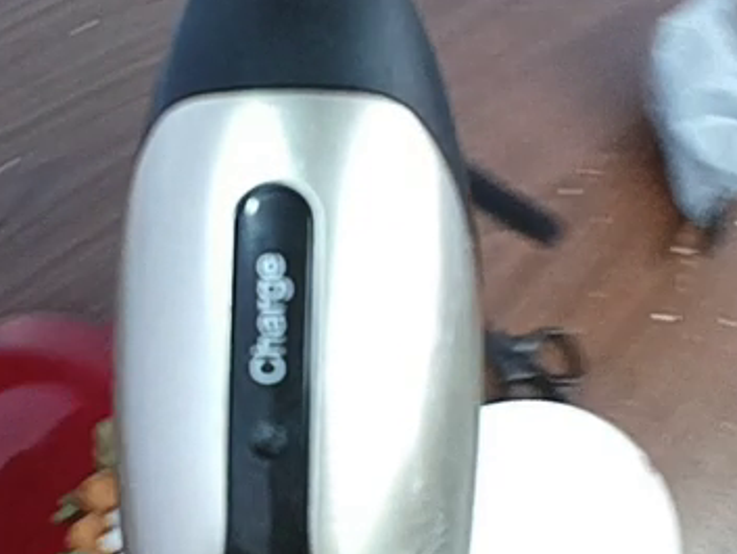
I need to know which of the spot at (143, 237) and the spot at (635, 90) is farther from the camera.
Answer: The spot at (635, 90)
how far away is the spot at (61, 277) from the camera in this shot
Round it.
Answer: Around 0.34 m
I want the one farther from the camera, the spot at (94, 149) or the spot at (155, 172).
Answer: The spot at (94, 149)
